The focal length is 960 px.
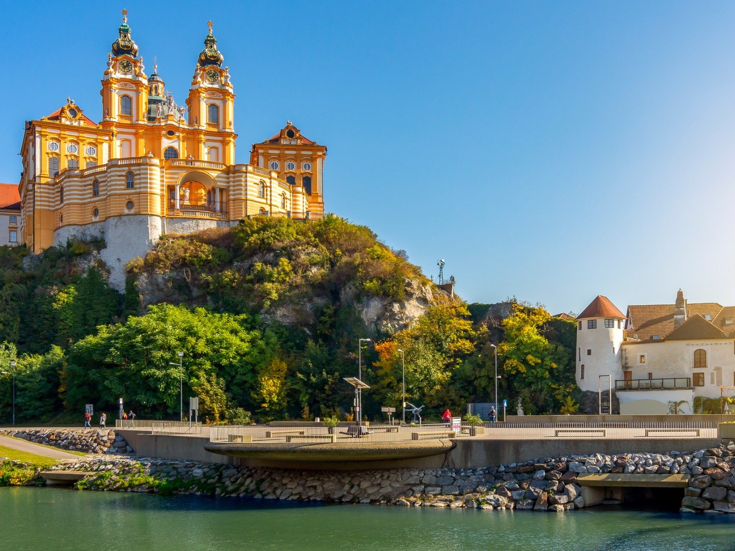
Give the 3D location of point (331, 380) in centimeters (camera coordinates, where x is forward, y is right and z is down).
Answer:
(6496, -247, 711)

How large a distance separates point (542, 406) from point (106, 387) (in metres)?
28.1

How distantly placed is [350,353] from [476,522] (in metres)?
32.4

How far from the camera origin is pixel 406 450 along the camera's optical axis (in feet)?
132

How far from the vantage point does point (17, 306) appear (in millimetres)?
74850

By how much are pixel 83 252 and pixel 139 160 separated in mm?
8788

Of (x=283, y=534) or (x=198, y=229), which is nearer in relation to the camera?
(x=283, y=534)

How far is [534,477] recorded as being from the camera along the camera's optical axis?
3958 centimetres

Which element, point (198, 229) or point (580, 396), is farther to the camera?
point (198, 229)

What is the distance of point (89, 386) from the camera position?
210 ft

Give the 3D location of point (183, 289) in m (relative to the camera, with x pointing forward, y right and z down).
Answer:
(74.55, -14.30, 1.05)

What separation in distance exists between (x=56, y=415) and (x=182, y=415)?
10.8 metres

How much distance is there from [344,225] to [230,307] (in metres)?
12.3

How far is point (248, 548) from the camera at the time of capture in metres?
32.6

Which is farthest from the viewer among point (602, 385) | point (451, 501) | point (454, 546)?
point (602, 385)

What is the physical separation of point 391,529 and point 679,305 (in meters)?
35.1

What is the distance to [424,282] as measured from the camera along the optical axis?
72974mm

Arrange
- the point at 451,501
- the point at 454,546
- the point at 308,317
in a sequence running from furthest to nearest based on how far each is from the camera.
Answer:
the point at 308,317
the point at 451,501
the point at 454,546

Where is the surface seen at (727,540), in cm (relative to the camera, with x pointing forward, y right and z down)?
(3204, 1188, 876)

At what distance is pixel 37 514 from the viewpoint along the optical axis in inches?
1536

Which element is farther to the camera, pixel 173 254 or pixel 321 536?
pixel 173 254

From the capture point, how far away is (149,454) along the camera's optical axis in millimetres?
50876

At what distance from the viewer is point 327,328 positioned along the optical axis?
70.9m
